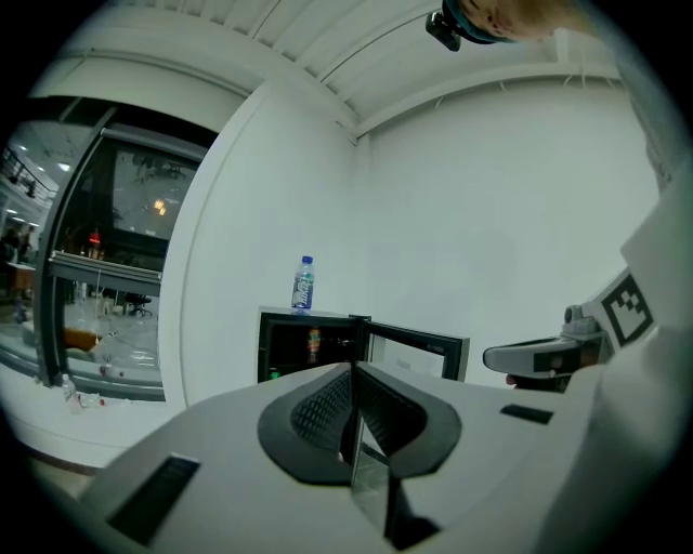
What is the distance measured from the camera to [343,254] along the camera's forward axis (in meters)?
1.16

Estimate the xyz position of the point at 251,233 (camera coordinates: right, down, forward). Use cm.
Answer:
(-48.4, -23.4, 72.8)

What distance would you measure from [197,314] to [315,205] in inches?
35.35

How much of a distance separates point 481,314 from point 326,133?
5.471 ft

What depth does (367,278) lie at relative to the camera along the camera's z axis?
43.66 inches

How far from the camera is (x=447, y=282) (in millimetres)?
767

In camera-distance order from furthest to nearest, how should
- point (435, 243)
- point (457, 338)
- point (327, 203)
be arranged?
point (327, 203), point (435, 243), point (457, 338)

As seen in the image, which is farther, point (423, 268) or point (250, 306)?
point (423, 268)

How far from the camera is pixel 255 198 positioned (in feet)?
2.41

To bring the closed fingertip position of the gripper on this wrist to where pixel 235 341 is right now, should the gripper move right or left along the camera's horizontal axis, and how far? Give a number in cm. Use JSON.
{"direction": "left", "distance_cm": 53.7}

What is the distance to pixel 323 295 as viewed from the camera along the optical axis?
1019 mm

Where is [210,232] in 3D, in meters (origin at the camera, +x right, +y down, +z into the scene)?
(-0.624, -0.216, 0.592)

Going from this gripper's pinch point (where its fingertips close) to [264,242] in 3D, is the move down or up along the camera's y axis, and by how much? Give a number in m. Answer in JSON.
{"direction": "up", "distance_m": 0.244}

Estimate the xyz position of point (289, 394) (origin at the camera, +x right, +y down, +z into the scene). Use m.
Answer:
(-0.026, 0.051, 0.062)

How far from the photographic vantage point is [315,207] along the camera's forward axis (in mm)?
1004

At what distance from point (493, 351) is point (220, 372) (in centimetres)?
93.7

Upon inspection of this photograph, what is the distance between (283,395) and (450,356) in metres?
0.31

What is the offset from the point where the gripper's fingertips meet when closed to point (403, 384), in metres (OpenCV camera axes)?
(0.020, 0.000, -0.037)

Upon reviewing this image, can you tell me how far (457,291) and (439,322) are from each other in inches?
7.26

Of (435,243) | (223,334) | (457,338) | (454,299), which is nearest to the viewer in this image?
(457,338)

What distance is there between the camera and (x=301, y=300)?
549 mm

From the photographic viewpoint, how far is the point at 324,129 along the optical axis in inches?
42.22

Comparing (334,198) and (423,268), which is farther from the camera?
(334,198)

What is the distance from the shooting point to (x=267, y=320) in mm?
446

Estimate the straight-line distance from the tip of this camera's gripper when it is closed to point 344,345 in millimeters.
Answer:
571

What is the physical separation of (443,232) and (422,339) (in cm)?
72.3
